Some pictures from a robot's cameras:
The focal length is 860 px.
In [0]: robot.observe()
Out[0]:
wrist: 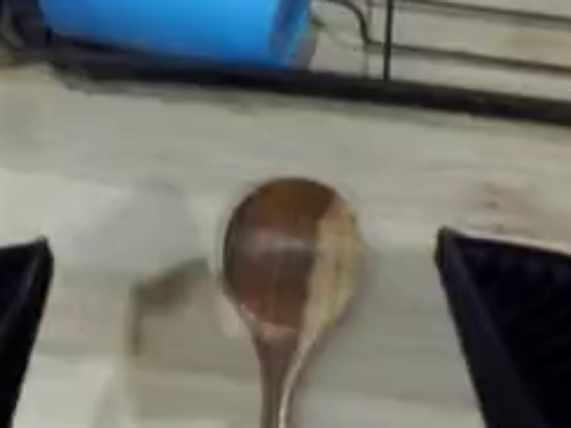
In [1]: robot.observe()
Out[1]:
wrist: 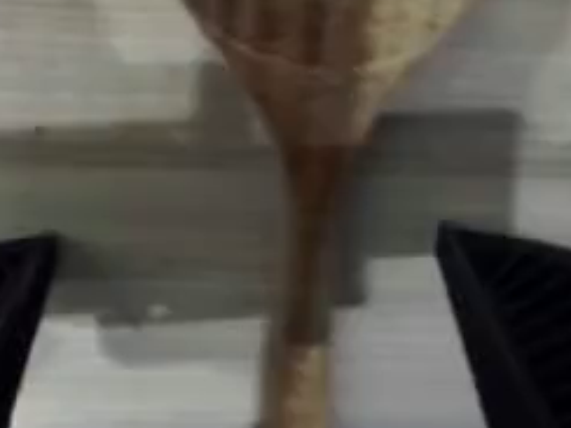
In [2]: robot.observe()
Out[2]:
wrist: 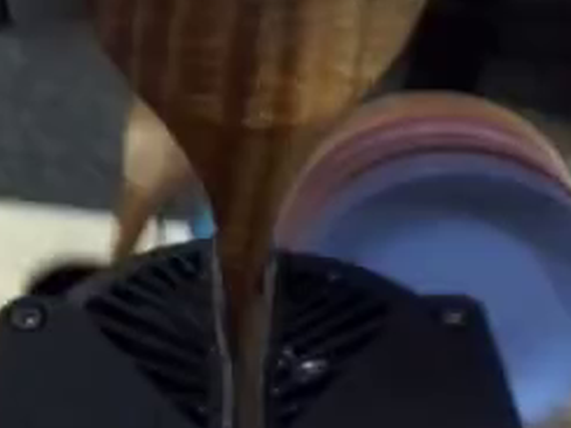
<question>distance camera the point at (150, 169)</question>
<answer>About 43.0 cm.</answer>
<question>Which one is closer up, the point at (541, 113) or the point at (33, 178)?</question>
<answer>The nearer one is the point at (33, 178).</answer>
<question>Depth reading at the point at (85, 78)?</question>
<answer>It's 247.8 cm away.</answer>
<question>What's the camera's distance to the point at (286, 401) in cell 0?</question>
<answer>It's roughly 42.9 cm from the lens.</answer>
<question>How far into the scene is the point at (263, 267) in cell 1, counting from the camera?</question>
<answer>21.8 cm from the camera.</answer>
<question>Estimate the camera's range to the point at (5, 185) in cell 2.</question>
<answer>I'd estimate 209.4 cm.</answer>
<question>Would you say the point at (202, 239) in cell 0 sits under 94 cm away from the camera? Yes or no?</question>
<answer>Yes.</answer>
